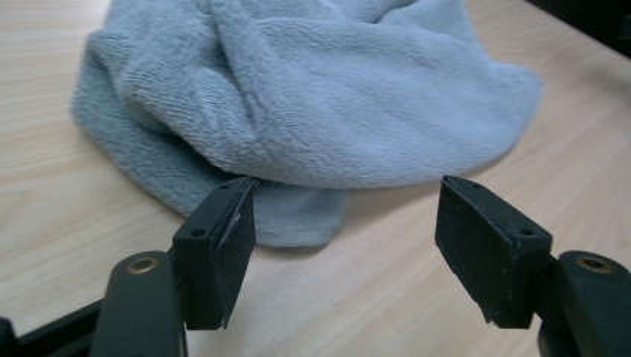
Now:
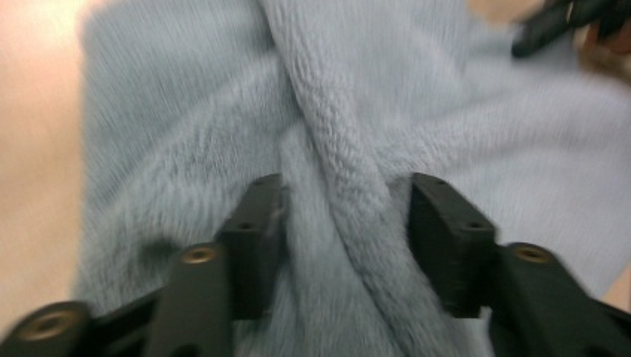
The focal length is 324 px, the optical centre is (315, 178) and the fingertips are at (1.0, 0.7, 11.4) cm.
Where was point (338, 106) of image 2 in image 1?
[471, 144]
